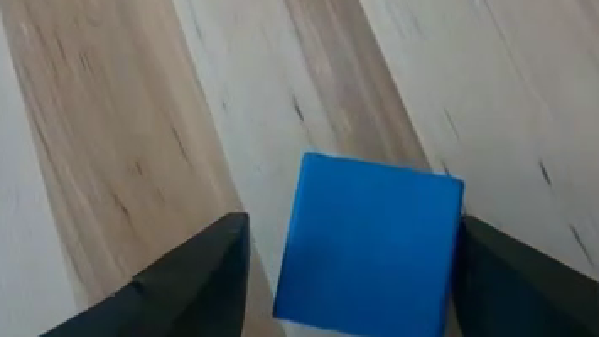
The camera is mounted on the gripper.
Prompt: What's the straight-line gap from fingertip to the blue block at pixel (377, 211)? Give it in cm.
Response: 1.1 centimetres

